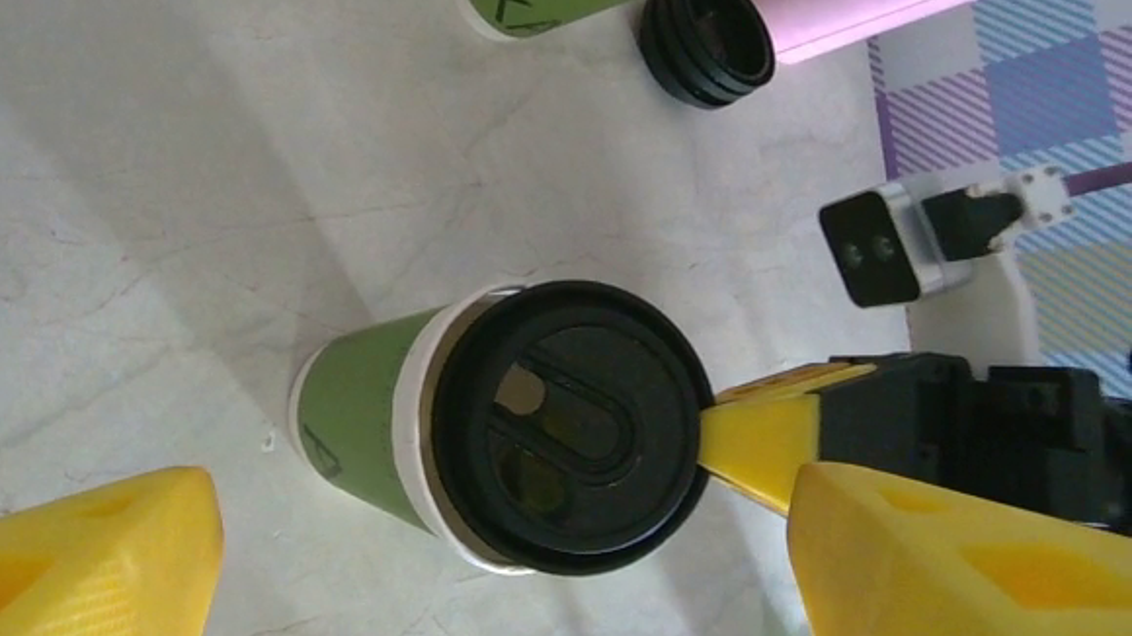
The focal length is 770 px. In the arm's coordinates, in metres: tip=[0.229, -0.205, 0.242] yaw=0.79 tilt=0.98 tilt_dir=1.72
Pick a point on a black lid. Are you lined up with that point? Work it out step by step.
Black lid: at (574, 478)
Going straight down, the gripper lands at: (60, 461)
Error right in the picture ~ 0.104 m
Error up in the picture ~ -0.004 m
Picture right, in the arm's axes = (cos(yaw), sin(yaw)) = (cos(0.79), sin(0.79)) = (0.704, 0.710)
Picture up, in the arm's axes = (-sin(yaw), cos(yaw)) = (-0.710, 0.704)
Move = error right * picture right + error up * picture up = 0.104 * (0.704, 0.710) + (-0.004) * (-0.710, 0.704) = (0.076, 0.071) m
New position = tip + move = (0.229, -0.205) + (0.076, 0.071) = (0.305, -0.134) m
Length of the move = sqrt(0.076**2 + 0.071**2) = 0.104 m
Lined up (within 0.02 m)? 0.104 >= 0.02, so no
